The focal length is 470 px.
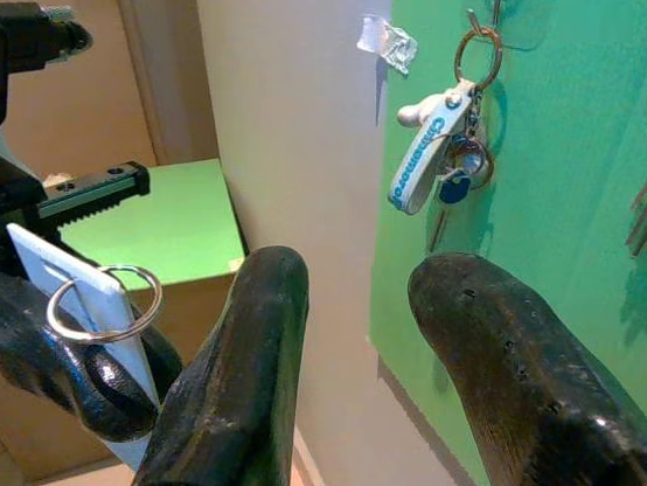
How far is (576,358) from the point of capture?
0.062m

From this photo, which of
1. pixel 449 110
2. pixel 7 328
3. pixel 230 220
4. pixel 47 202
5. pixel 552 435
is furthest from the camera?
pixel 230 220

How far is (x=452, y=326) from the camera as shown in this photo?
0.267ft

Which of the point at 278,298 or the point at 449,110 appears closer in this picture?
the point at 278,298

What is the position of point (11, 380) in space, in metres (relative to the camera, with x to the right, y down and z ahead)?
(-0.077, 0.034, 0.116)

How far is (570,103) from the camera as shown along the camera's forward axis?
191mm

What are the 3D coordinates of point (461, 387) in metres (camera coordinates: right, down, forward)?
(0.024, 0.025, 0.082)

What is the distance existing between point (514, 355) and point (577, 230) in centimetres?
16.2

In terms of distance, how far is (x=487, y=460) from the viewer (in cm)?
7.6

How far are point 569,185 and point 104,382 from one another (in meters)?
0.193

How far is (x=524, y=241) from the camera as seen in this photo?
0.771 feet

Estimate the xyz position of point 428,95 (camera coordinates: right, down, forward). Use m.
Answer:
(0.065, -0.091, 0.285)

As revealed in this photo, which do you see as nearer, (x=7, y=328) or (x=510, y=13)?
(x=7, y=328)

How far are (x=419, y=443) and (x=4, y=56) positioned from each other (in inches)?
16.06

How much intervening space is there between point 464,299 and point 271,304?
0.107ft

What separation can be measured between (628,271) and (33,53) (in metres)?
0.232

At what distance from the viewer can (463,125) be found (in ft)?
0.787

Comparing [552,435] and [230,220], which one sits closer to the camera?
[552,435]

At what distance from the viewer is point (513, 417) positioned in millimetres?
64

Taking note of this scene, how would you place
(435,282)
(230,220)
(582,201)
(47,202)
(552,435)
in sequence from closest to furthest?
(552,435) < (435,282) < (47,202) < (582,201) < (230,220)

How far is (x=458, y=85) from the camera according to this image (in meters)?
0.239

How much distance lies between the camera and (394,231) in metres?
0.359
